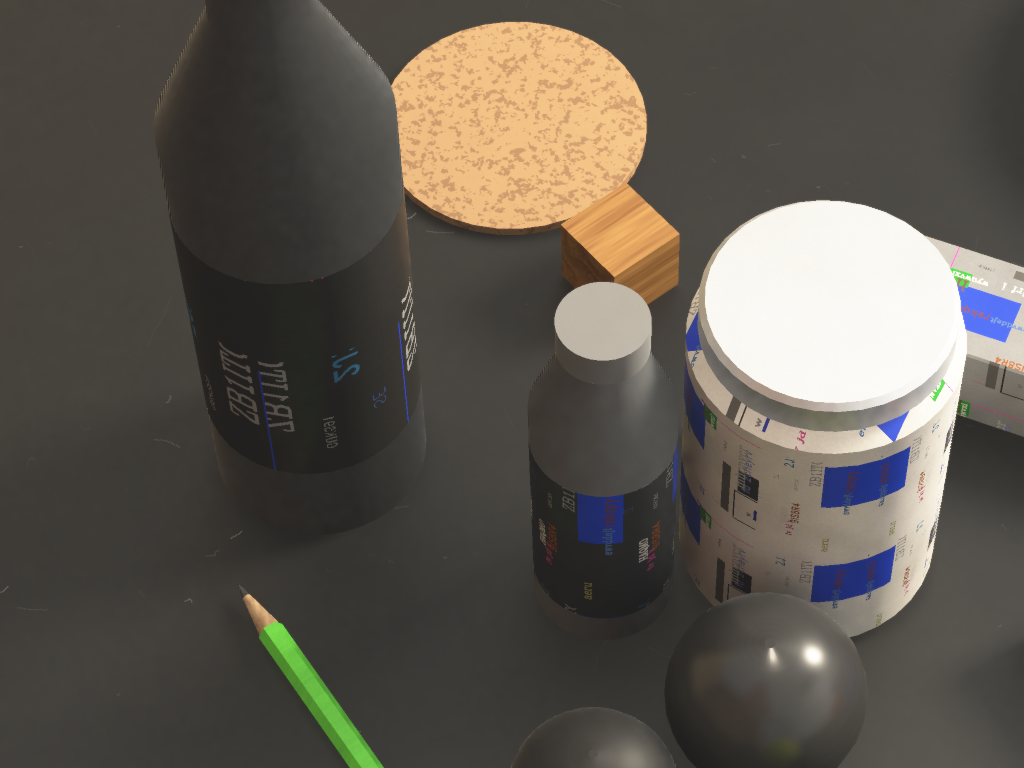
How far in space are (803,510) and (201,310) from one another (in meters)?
0.21

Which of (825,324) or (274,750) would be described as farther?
(274,750)

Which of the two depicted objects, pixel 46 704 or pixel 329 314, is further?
pixel 46 704

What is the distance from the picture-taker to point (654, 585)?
103.0 cm

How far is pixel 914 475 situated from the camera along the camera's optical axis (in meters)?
0.97

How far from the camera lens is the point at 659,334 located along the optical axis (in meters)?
1.12

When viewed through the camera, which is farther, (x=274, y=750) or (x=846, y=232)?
(x=274, y=750)

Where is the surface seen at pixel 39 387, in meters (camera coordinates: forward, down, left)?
(1.114, 0.001, 0.174)

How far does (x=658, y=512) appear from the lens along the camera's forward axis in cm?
99.3

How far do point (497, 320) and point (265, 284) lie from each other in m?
0.19

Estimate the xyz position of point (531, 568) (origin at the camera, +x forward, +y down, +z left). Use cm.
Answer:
(106.4, 6.5, -0.7)

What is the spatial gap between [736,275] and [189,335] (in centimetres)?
25.6

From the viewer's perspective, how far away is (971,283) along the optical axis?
108.2cm

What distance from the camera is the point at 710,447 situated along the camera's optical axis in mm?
973

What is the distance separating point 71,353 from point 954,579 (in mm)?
335

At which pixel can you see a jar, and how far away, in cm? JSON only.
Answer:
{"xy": [819, 410], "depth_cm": 92.8}

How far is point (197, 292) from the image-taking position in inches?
38.51

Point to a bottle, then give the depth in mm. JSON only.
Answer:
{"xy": [603, 468], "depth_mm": 957}

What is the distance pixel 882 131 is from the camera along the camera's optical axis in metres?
1.17
